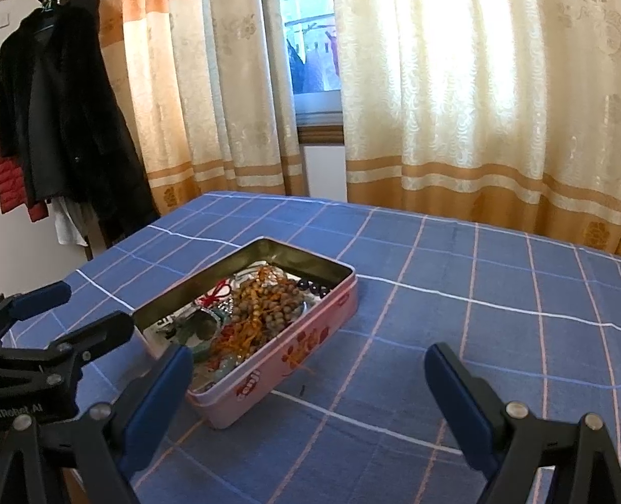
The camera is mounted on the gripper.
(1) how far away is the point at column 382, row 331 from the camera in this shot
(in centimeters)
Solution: 29.4cm
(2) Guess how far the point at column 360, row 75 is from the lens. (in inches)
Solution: 28.0in
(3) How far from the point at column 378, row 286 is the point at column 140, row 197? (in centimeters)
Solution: 107.0cm
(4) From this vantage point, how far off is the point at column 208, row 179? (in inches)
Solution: 43.5in
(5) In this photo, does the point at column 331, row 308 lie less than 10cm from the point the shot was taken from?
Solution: no
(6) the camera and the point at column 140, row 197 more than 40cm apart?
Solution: yes
